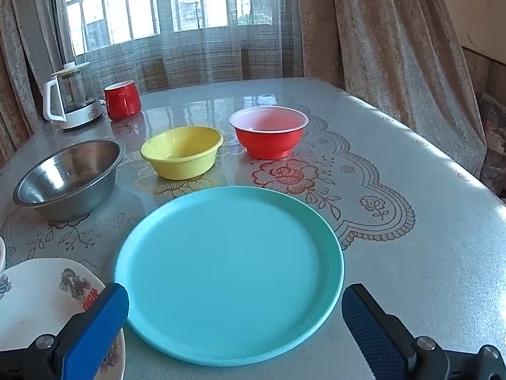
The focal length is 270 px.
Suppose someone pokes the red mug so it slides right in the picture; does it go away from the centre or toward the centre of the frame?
toward the centre
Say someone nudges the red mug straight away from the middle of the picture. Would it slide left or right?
left
